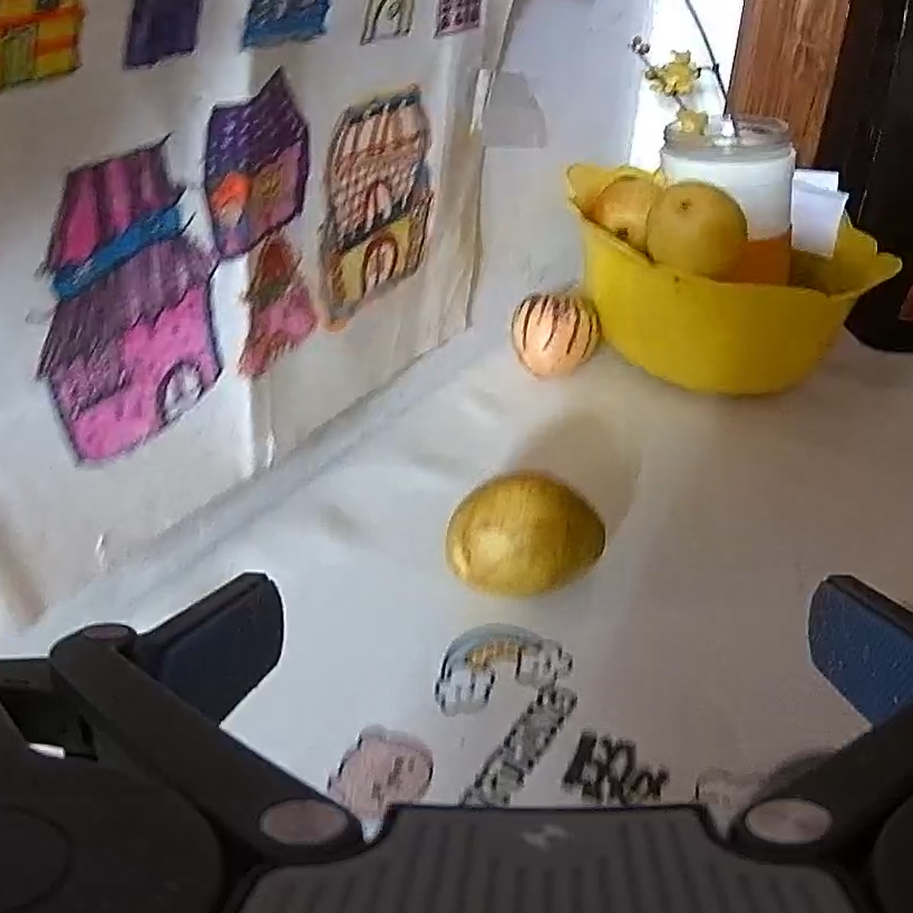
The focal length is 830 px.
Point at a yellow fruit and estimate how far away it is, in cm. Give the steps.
Location: (523, 532)
Edges: (464, 583), (576, 493)
Span in the image = sqrt((576 - 464)^2 + (583 - 493)^2) = 144 px
True span ≈ 6.1 cm
Depth = focal length * true span / span in the image = 830 * 6.1 / 144 = 35.2 cm
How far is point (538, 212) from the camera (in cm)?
53.6
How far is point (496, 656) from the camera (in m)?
0.328
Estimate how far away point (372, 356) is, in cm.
41.4
